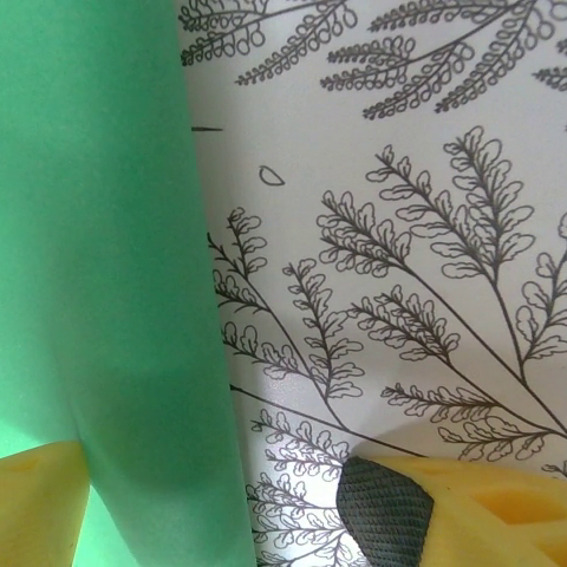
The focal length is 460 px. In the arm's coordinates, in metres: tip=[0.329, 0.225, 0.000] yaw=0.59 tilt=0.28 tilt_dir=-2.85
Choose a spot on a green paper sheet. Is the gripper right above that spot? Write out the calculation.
Green paper sheet: pixel (26, 217)
Going straight down, the gripper lands at: (233, 458)
Gap right in the image ~ -0.034 m
Gap up in the image ~ 0.050 m
Image right, in the arm's axes = (cos(yaw), sin(yaw)) = (cos(0.59), sin(0.59)) = (0.831, 0.556)
Image up, in the arm's axes = (-sin(yaw), cos(yaw)) = (-0.556, 0.831)
Move = gap right * image right + gap up * image up = -0.034 * (0.831, 0.556) + 0.050 * (-0.556, 0.831) = (-0.056, 0.023) m
New position = tip + move = (0.329, 0.225) + (-0.056, 0.023) = (0.273, 0.248) m
Distance to move = sqrt((-0.056)**2 + 0.023**2) = 0.061 m
Lined up (within 0.02 m)? 0.061 >= 0.02, so no
